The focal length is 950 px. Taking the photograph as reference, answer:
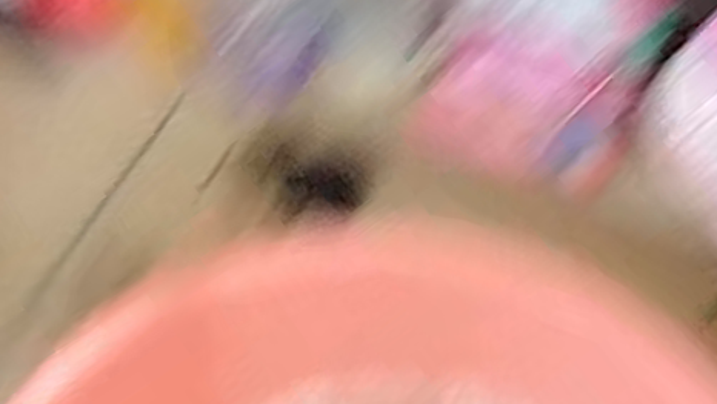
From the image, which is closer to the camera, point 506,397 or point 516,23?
point 506,397

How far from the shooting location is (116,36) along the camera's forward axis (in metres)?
0.879

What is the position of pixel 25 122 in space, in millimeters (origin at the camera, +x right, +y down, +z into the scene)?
(-298, -71, 857)

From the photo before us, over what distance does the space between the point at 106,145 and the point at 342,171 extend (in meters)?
0.221

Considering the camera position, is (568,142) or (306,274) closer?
(306,274)

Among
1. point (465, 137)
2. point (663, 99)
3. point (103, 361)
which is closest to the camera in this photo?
point (103, 361)

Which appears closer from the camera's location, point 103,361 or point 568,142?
point 103,361

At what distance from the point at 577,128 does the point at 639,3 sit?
0.108 metres

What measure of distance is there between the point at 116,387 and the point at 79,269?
273mm

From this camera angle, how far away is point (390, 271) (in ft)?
2.120

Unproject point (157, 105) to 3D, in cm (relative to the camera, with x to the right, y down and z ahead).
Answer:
(-18.6, -9.0, 88.6)

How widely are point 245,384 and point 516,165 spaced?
306 mm

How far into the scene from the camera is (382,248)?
648mm

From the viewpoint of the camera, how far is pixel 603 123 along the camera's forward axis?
752 millimetres

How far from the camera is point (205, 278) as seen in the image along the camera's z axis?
2.071 ft

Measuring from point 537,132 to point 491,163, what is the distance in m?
0.052

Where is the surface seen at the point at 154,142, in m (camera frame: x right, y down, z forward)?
(-0.188, -0.055, 0.884)

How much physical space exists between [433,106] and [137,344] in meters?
0.340

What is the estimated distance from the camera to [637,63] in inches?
28.63

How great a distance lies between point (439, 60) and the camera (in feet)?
2.645

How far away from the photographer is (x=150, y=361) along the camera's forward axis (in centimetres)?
60.7

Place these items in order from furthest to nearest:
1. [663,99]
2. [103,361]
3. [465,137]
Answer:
[465,137] > [663,99] > [103,361]

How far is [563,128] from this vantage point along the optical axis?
2.495 feet
